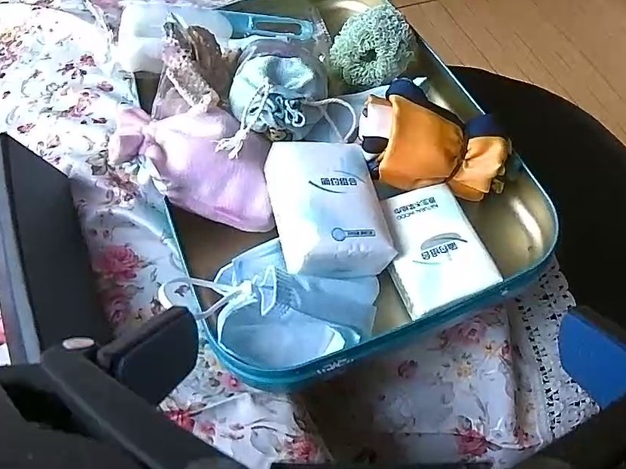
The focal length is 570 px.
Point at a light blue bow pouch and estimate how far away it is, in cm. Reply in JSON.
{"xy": [285, 310], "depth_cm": 25.4}
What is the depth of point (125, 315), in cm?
27.8
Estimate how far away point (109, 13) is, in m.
0.47
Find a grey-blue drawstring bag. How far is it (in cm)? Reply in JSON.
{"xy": [278, 92], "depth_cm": 29.7}
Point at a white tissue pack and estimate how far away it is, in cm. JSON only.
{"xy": [328, 208], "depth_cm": 28.0}
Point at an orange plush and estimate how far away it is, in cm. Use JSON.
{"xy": [434, 150], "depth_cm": 30.3}
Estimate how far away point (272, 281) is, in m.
0.26
